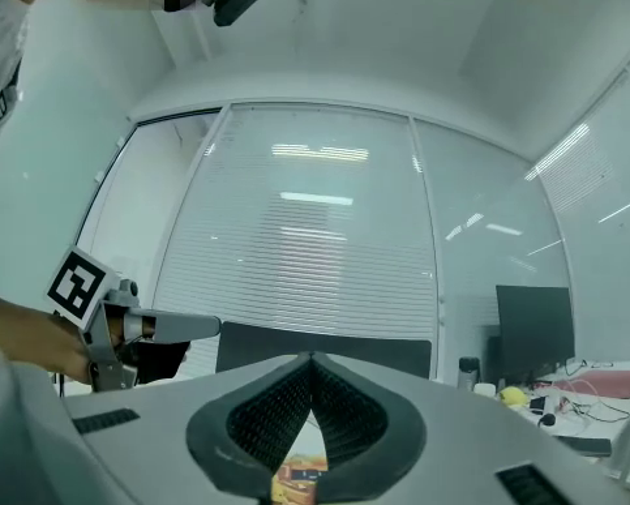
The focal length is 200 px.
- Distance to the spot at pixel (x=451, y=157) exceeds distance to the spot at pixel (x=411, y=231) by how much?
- 19.6 centimeters
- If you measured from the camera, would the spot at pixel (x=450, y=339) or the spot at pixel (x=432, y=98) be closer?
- the spot at pixel (x=450, y=339)
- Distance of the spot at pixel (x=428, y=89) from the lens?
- 134.3 centimeters
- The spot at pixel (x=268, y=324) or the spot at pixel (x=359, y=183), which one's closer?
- the spot at pixel (x=268, y=324)
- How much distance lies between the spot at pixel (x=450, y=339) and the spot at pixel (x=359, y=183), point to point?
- 84.3 centimeters
